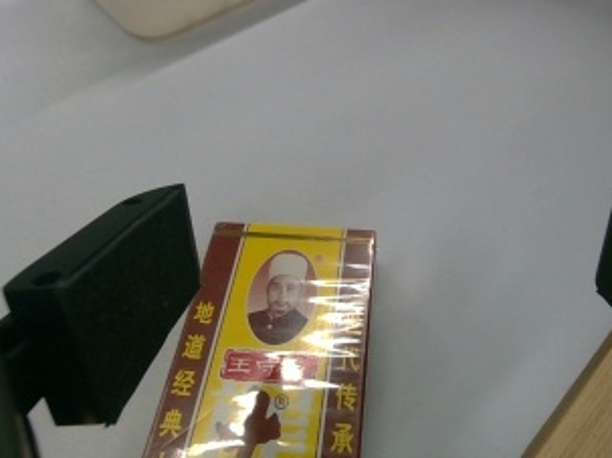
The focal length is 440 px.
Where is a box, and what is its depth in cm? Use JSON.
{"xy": [261, 400], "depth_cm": 12.3}
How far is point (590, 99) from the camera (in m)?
0.233
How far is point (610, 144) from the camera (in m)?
0.214
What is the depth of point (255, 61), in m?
0.253
